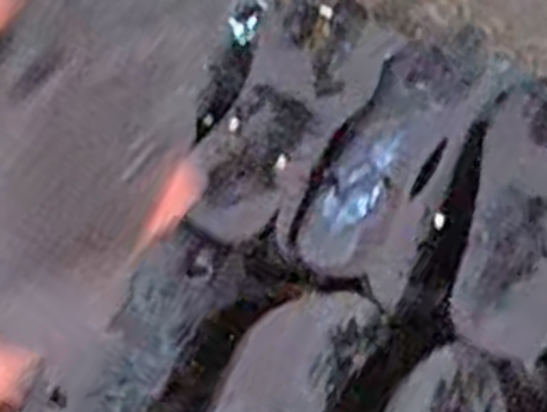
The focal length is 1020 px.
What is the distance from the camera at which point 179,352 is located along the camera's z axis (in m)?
0.67

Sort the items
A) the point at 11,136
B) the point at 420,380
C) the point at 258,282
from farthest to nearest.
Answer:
the point at 258,282 > the point at 420,380 > the point at 11,136

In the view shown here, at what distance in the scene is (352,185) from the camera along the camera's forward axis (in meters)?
0.71

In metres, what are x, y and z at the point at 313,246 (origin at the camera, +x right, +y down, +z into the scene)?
(0.027, 0.028, 0.692)

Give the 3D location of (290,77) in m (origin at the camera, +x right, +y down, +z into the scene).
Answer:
(0.013, -0.095, 0.753)

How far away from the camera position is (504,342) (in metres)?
0.65

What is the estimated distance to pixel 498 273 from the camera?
0.66 m

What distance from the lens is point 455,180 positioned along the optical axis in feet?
2.40

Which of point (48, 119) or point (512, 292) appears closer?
point (48, 119)

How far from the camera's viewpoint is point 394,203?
0.70m

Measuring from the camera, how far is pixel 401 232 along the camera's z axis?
2.302 feet

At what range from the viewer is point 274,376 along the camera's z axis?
25.08 inches

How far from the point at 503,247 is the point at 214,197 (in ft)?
0.66

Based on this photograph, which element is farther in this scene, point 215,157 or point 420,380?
point 215,157

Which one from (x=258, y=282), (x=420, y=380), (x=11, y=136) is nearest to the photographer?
(x=11, y=136)

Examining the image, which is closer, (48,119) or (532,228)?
(48,119)

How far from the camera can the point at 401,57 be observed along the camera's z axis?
2.523 ft

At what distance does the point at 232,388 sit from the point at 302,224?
14.1 cm

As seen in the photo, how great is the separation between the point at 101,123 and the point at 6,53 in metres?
0.03

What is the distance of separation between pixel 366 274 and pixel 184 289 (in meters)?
0.12

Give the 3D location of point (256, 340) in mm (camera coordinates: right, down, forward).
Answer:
(-11, 84, 640)

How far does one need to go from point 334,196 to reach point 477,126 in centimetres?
12.5

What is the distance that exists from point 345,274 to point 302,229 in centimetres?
4.9
